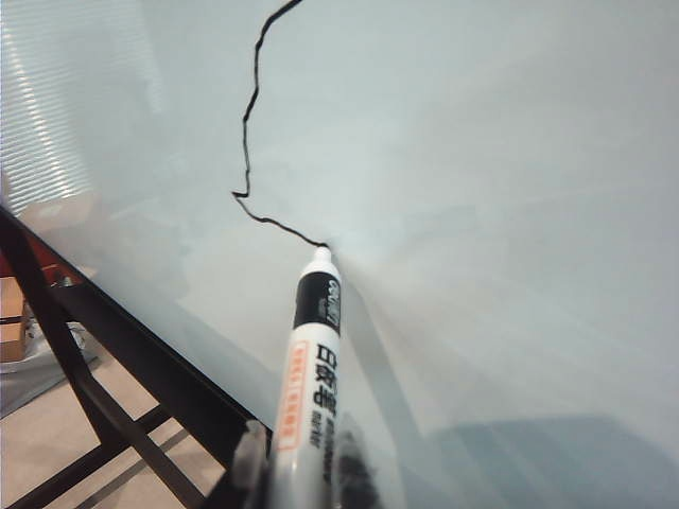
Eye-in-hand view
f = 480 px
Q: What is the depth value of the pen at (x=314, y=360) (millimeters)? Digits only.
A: 111
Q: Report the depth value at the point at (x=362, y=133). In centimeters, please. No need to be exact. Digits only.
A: 15
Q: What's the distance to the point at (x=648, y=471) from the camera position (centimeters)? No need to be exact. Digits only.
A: 13
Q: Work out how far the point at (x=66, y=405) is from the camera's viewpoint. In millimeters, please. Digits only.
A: 1563
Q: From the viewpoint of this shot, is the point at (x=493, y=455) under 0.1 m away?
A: Nope.
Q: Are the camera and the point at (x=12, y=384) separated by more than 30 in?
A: Yep.
